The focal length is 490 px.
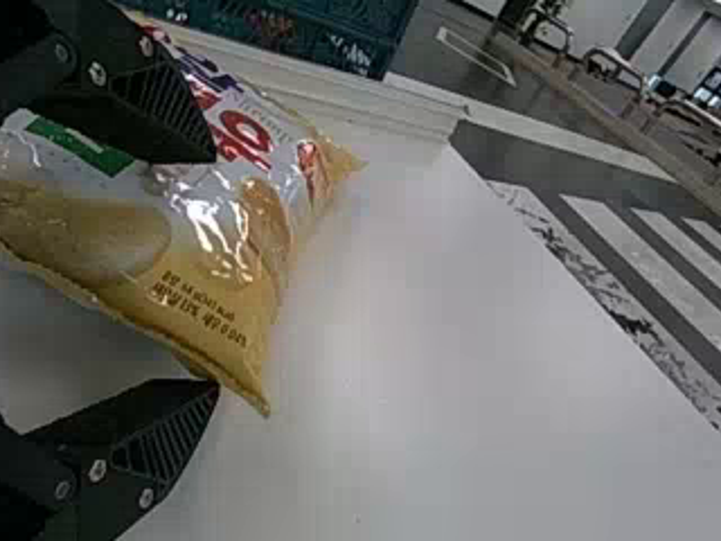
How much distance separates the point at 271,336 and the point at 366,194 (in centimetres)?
18.2

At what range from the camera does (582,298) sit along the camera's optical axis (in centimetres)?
41.1

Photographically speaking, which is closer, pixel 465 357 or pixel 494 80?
pixel 465 357

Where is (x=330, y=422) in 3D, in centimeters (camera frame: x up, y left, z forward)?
(-6.8, 1.3, 22.0)

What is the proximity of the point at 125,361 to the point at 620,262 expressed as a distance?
297.9cm

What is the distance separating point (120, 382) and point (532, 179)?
329.4 cm

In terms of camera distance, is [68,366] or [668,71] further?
[668,71]

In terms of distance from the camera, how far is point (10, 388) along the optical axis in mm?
179

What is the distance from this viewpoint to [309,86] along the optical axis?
46.1 centimetres

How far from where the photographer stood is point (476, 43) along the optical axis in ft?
21.86

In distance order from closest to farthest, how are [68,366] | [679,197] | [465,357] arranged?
[68,366]
[465,357]
[679,197]

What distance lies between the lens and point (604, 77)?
27.432 ft

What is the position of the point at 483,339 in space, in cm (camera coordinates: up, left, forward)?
(-4.4, -7.9, 31.2)

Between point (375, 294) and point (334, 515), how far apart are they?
0.458 feet

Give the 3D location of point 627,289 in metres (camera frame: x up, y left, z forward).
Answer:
(-0.100, -1.390, 2.465)

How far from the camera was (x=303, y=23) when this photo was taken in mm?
481

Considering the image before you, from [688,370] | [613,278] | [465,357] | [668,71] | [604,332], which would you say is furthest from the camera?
[668,71]

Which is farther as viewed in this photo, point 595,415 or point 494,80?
point 494,80

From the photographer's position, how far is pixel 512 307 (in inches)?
13.95

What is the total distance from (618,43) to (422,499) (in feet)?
40.91

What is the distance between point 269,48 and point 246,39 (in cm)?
2.3

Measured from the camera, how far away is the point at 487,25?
28.594 ft

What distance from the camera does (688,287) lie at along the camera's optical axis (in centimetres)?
288.3
